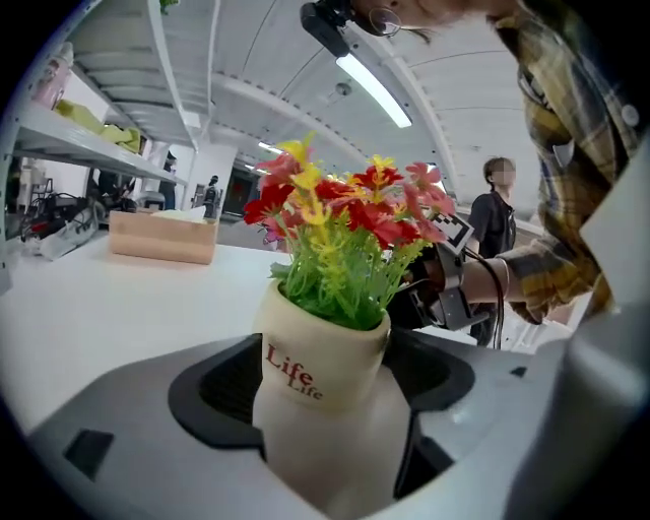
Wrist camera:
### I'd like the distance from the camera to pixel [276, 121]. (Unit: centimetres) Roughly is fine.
253 centimetres

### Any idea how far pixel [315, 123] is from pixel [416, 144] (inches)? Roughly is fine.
75 inches

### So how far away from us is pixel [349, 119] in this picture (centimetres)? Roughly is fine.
212 centimetres

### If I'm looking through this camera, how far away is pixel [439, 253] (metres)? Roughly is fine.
0.16 metres

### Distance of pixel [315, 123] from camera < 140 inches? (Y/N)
Y

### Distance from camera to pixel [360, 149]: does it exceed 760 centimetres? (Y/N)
N

